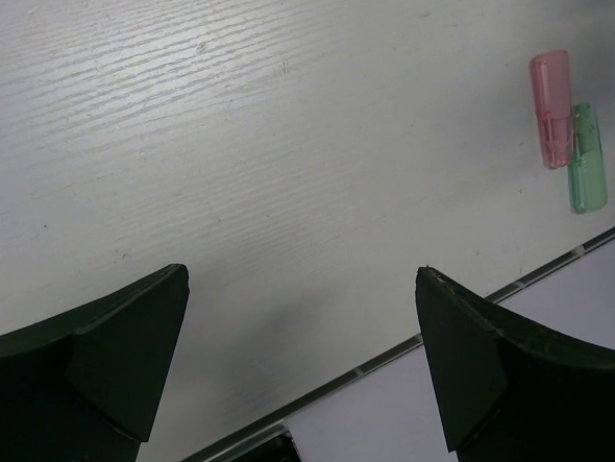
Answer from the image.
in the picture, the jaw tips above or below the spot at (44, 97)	Below
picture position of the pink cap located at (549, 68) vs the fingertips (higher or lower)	Higher
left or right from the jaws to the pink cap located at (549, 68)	Right
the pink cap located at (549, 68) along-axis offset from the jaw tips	19.7 centimeters
